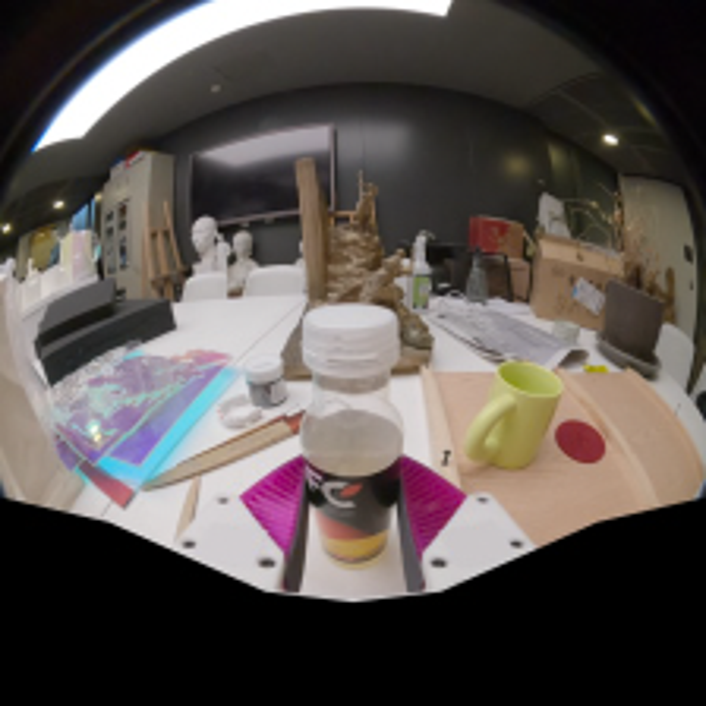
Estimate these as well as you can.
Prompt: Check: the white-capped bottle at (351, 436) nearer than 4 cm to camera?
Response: no

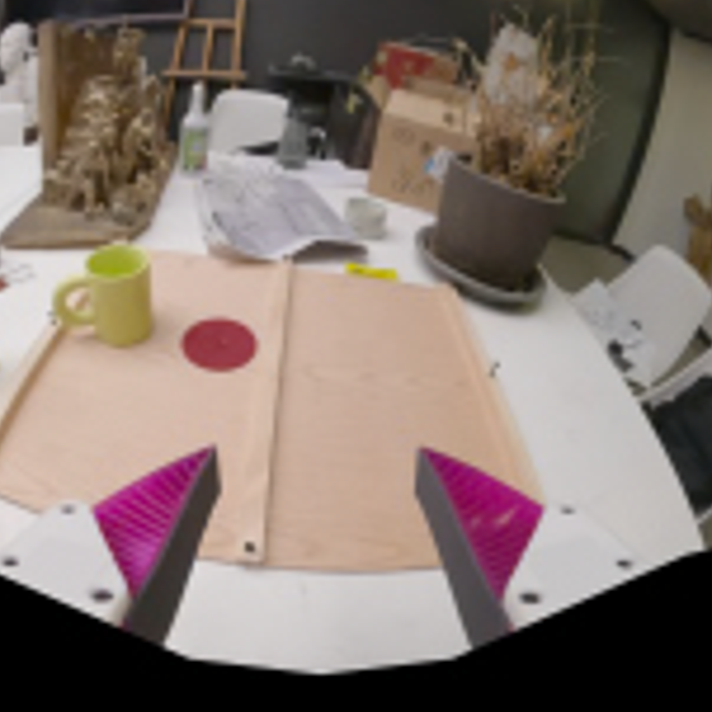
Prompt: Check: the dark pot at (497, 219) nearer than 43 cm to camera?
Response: no

